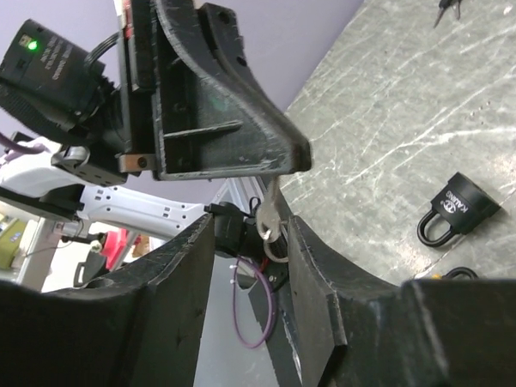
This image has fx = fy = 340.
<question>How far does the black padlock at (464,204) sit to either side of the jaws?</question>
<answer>right 8.7 inches</answer>
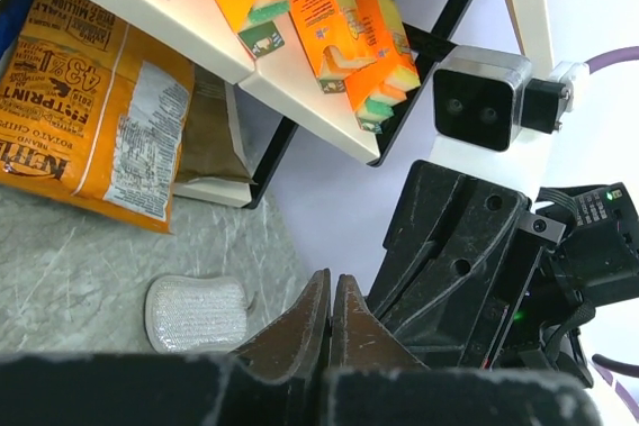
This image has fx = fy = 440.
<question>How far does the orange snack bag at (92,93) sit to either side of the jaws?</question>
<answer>left 9.0 inches</answer>
